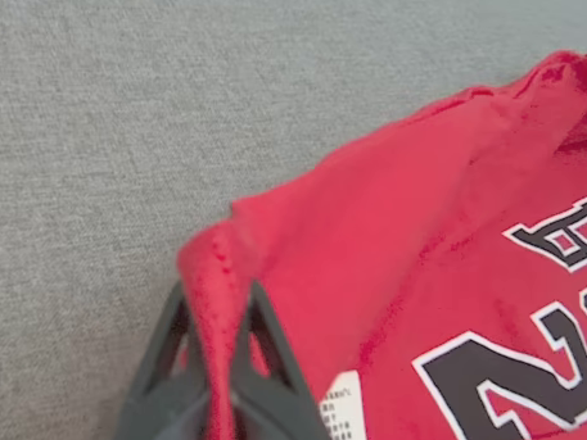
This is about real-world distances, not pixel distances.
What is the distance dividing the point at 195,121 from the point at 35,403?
0.12 metres

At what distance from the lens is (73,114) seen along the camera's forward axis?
0.661 feet

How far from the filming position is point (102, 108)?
0.21 meters

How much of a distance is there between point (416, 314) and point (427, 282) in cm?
1.5

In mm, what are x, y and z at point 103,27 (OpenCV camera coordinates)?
(-71, -72, 231)

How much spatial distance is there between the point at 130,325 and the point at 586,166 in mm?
234

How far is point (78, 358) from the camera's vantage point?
0.16 meters

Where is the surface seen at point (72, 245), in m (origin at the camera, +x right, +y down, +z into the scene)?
(-0.064, 0.008, 0.176)

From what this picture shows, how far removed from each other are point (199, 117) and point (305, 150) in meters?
0.04

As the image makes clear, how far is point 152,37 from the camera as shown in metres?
0.24

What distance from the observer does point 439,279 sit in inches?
9.05

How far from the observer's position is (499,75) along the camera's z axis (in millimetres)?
350

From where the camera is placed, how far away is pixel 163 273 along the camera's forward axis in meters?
0.18

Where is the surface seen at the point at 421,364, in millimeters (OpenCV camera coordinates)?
(41, 48, 206)

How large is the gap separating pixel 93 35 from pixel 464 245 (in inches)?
6.29

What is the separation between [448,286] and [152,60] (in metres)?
0.14

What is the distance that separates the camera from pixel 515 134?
273 mm

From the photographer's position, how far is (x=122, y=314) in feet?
0.56
